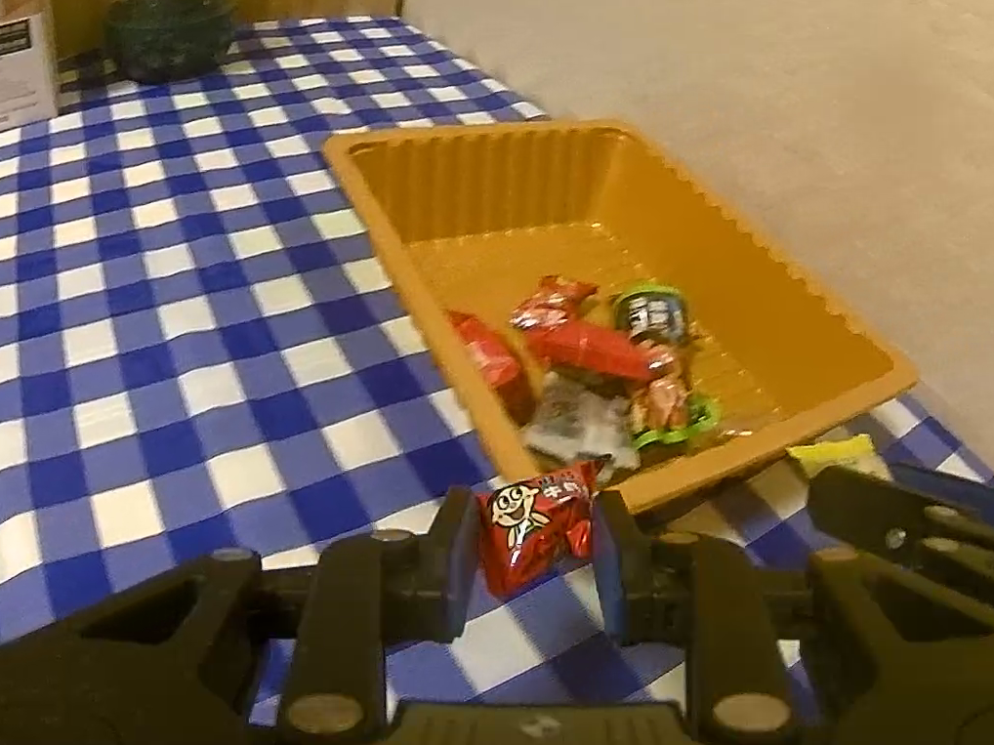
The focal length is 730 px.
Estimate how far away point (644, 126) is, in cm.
54.7
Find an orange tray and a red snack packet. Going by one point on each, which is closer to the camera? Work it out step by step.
Orange tray: pixel (468, 214), depth ~ 44.8 cm
Red snack packet: pixel (533, 522), depth ~ 14.9 cm
Comparison: 14.9 < 44.8
Closer to the camera: red snack packet
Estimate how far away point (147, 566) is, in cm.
24.3
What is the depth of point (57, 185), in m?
0.42
